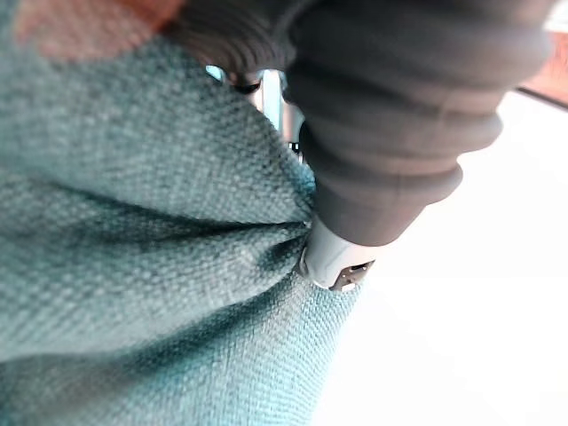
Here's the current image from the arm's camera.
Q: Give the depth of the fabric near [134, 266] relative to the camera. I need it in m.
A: Somewhere near 0.063m.
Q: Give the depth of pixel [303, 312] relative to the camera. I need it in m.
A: Somewhere near 0.098m.
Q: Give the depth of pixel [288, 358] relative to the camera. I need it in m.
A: Somewhere near 0.097m.
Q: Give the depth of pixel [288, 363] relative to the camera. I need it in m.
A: Somewhere near 0.097m.
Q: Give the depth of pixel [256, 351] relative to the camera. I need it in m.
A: Somewhere near 0.088m.
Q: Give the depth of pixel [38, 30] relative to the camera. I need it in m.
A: Somewhere near 0.043m.
